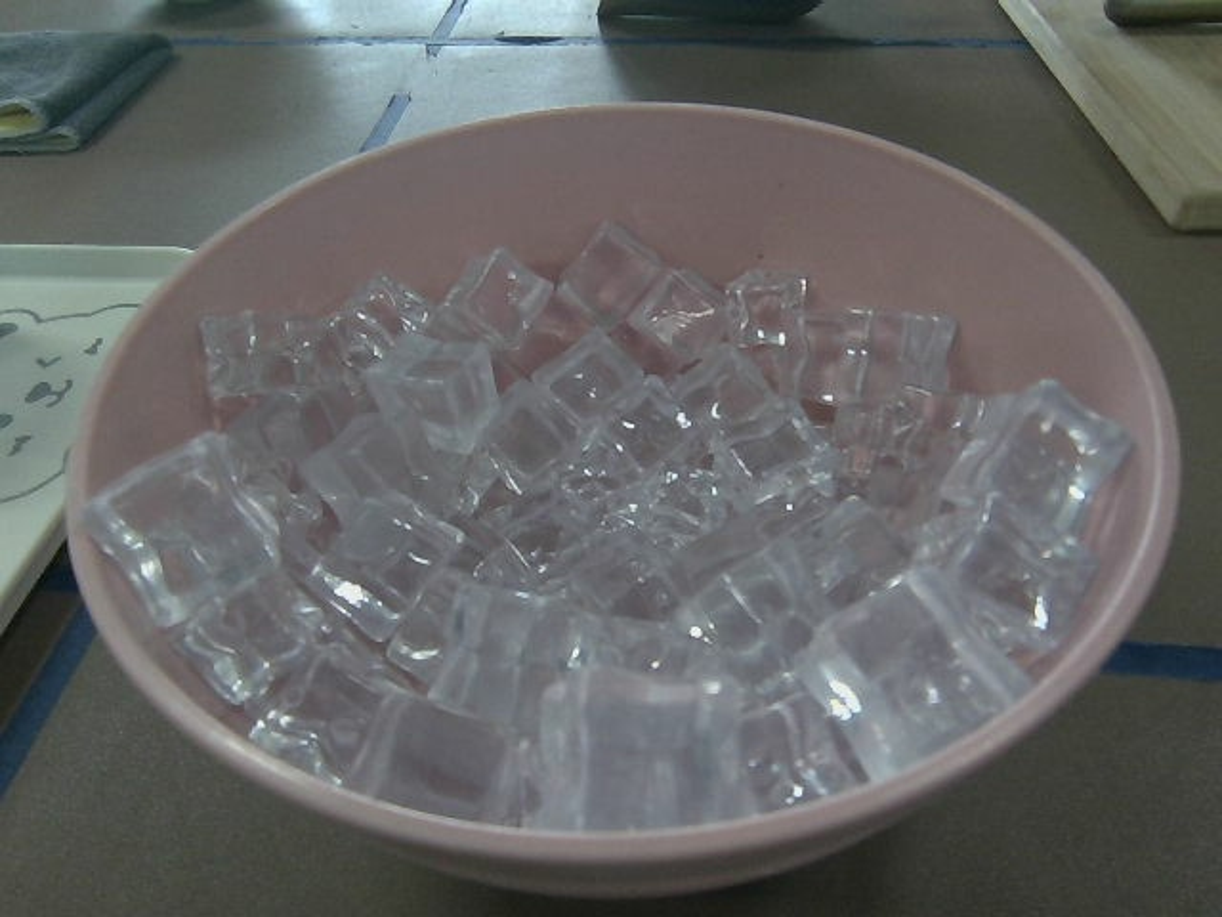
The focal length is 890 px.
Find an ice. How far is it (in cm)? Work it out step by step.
Pixel: (188, 539)
Edges: (143, 462), (220, 592)
Size in pixels = sqrt((220 - 143)^2 + (592 - 462)^2) = 151 px
True size: about 2.6 cm
Depth = focal length * true size / size in pixels = 890 * 2.6 / 151 = 15.3 cm
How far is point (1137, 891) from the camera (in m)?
0.19
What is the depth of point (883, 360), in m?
0.22
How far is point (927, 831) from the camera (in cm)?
19.9
